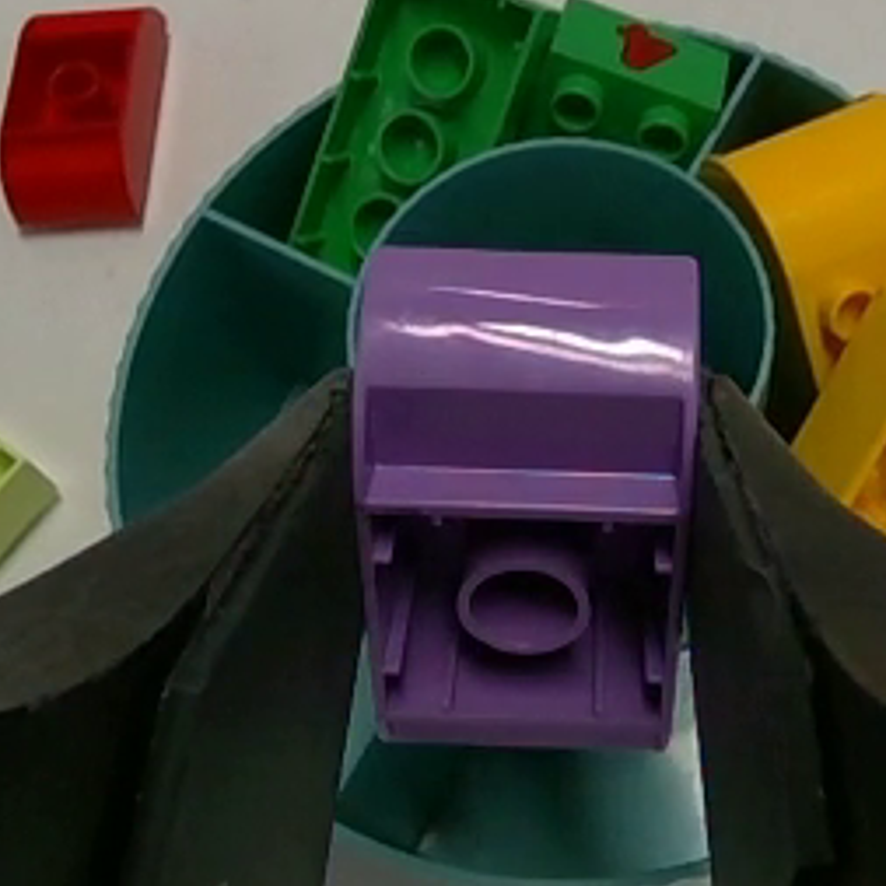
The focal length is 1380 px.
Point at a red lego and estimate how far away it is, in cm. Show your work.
Position in the image: (78, 127)
Edge pixels: (84, 12), (84, 225)
Apparent span = 225 − 12 = 213 px
Actual span ≈ 5.7 cm
Depth = focal length × actual span ÷ apparent span = 1380 × 5.7 ÷ 213 = 36.9 cm
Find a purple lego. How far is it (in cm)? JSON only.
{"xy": [523, 376], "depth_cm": 12.9}
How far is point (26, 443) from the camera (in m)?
0.322
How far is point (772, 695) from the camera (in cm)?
7.7
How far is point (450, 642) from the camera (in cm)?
14.6
